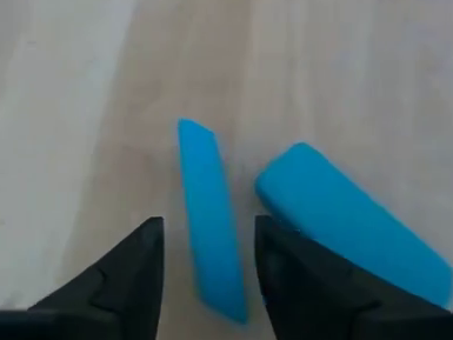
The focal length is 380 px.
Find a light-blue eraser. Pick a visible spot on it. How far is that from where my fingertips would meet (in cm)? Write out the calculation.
Where the fingertips would meet: pixel (206, 228), depth ≈ 11.0 cm
Light-blue eraser: pixel (219, 277), depth ≈ 10.8 cm
Ahead = object depth - fingertip depth = 10.8 - 11.0 = -0.2 cm
Right of the fingertips ≈ 0.3 cm
Down from the fingertips ≈ 1.3 cm
Distance = sqrt(ahead^2 + right^2 + down^2) = sqrt((-0.2)^2 + 0.3^2 + 1.3^2) = 1.3 cm
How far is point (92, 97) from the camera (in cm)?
14.6
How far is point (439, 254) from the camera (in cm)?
10.9
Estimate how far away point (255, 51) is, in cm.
14.4
